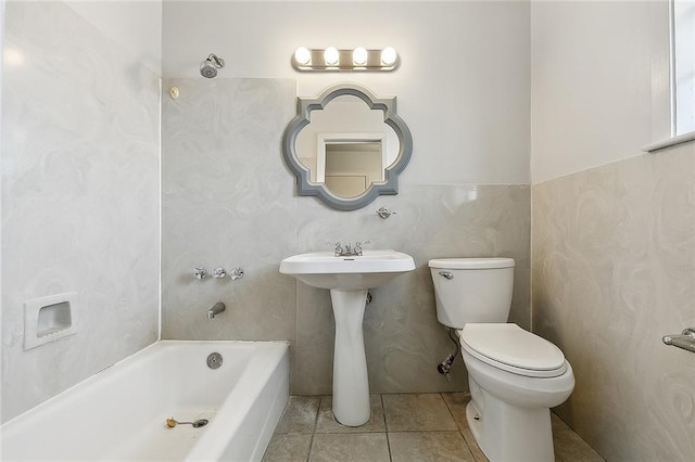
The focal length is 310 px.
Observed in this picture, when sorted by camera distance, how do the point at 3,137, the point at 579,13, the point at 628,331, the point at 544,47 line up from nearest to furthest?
the point at 3,137 → the point at 628,331 → the point at 579,13 → the point at 544,47

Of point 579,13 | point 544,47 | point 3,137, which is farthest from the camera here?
point 544,47

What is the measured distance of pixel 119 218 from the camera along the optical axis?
1315mm

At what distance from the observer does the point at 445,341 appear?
161cm

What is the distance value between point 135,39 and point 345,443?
201 centimetres

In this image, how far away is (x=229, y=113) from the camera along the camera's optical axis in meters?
1.60

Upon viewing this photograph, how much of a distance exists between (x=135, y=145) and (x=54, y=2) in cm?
54

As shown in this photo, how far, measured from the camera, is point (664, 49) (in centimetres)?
95

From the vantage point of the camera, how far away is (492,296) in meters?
1.42

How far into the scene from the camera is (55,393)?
1026mm

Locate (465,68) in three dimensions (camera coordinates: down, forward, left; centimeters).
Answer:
(-86, 163, -63)

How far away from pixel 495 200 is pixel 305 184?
100 centimetres

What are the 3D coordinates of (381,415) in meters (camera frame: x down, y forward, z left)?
(0.86, 1.42, -0.16)

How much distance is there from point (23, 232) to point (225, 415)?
82 cm

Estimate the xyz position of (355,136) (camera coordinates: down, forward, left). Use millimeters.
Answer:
(-500, 1615, -43)

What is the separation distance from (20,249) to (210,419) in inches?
38.4

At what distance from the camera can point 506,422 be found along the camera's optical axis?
1.09 m

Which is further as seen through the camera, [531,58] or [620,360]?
[531,58]

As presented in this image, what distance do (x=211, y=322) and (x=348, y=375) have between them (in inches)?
30.7

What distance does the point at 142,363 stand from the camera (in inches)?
52.6

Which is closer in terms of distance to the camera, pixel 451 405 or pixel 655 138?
pixel 655 138

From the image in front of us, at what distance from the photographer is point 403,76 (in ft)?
5.33
